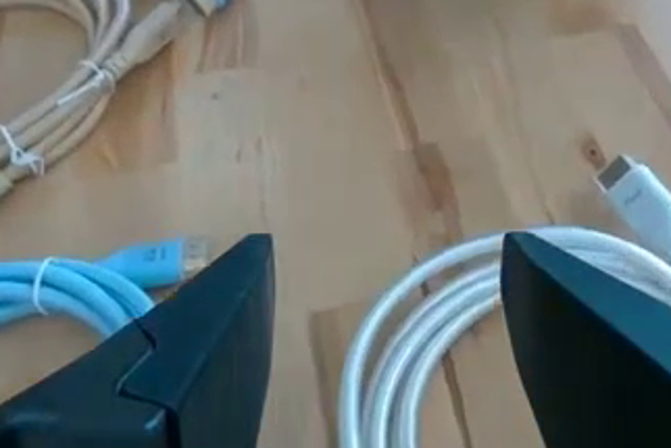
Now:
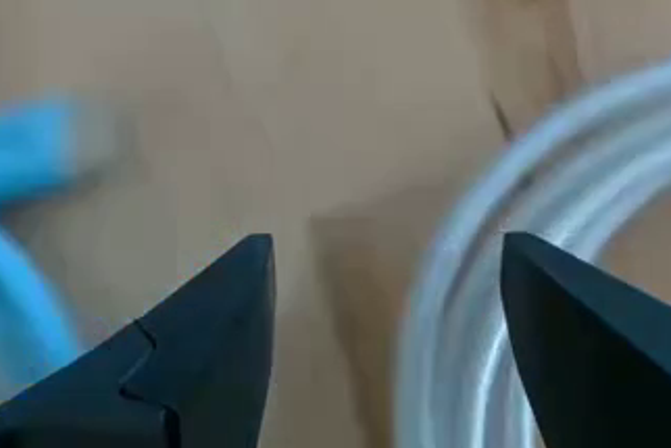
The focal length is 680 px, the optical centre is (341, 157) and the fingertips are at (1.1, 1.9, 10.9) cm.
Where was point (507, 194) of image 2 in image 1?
[413, 292]
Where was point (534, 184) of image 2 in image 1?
[428, 294]
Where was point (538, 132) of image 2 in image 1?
[432, 260]
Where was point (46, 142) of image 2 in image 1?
[179, 257]
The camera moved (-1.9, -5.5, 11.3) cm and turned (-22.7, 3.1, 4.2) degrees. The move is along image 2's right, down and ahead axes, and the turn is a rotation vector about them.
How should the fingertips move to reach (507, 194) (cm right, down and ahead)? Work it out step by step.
Match in image 1: (413, 292)
Lens distortion: small
Corrected for the turn = (413, 292) rotated by (22.7, -3.1, -4.2) degrees = (375, 15)
Parallax in y = 15 − 194 = -179 px
Pixels from centre = 15 − 157 = -142 px
Depth = (focal length × move down − pixels from centre × move ahead) ÷ parallax = (680 × (-5.5) − (-142) × 11.3) ÷ (-179) = (-3740 − (-1604.6)) ÷ (-179) = -2135.4 ÷ (-179) = 11.9 cm
Right of the camera = (x − centre x) × depth ÷ focal length = (507 − 341) × 11.9 ÷ 680 = 2.9 cm
Down from the camera = (y − centre y) × depth ÷ focal length = (194 − 157) × 11.9 ÷ 680 = 0.6 cm
From the fingertips = (right, down, depth) − fingertips = (2.9, 0.6, 11.9) − (1.1, 1.9, 10.9) = (1.8, -1.3, 1.0) cm
Between the fingers? maybe
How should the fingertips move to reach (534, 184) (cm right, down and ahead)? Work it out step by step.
Match in image 1: (428, 294)
Lens distortion: small
Corrected for the turn = (428, 294) rotated by (22.7, -3.1, -4.2) degrees = (390, 16)
Parallax in y = 16 − 184 = -168 px
Pixels from centre = 16 − 157 = -141 px
Depth = (focal length × move down − pixels from centre × move ahead) ÷ parallax = (680 × (-5.5) − (-141) × 11.3) ÷ (-168) = (-3740 − (-1593.3)) ÷ (-168) = -2146.7 ÷ (-168) = 12.8 cm
Right of the camera = (x − centre x) × depth ÷ focal length = (534 − 341) × 12.8 ÷ 680 = 3.6 cm
Down from the camera = (y − centre y) × depth ÷ focal length = (184 − 157) × 12.8 ÷ 680 = 0.5 cm
From the fingertips = (right, down, depth) − fingertips = (3.6, 0.5, 12.8) − (1.1, 1.9, 10.9) = (2.5, -1.4, 1.9) cm
Between the fingers? no
